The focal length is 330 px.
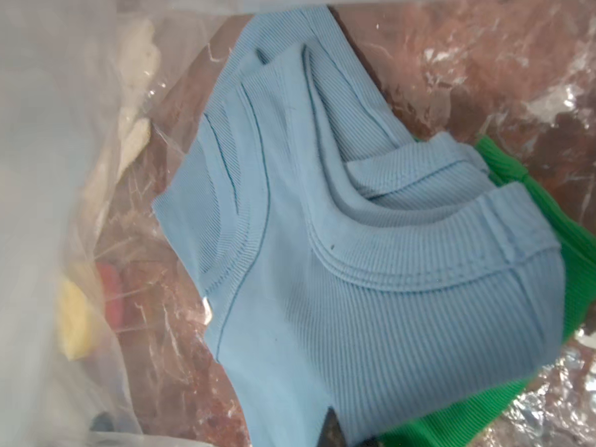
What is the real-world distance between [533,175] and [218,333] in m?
0.22

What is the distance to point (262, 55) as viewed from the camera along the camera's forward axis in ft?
0.86

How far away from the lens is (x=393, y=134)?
18.1 cm

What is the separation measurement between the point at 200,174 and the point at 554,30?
25.8 centimetres

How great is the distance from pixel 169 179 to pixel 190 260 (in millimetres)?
107

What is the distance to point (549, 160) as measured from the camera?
0.14 m

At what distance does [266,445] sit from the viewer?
0.21 m

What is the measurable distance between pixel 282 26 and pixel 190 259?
0.19 meters

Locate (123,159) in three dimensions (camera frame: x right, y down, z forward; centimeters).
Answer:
(-20.5, -7.1, 43.8)

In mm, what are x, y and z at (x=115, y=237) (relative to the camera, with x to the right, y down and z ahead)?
(-219, 17, 448)

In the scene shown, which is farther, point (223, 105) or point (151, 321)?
point (151, 321)

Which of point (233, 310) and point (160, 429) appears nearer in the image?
point (233, 310)

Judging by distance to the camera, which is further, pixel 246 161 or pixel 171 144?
pixel 171 144

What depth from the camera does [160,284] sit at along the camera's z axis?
371 millimetres

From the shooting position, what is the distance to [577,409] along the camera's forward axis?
0.13m

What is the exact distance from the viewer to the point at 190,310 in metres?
0.33

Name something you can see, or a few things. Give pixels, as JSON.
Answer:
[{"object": "green garment", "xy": [446, 423]}]

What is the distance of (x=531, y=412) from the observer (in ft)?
0.46
